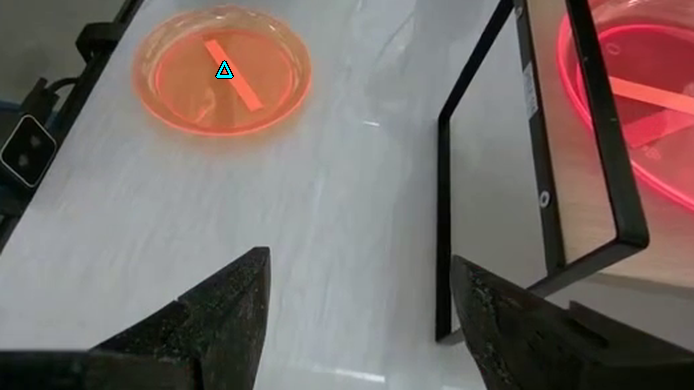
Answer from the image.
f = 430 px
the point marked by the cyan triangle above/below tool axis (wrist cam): up by 2 cm
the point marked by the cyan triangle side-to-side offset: left by 9 cm
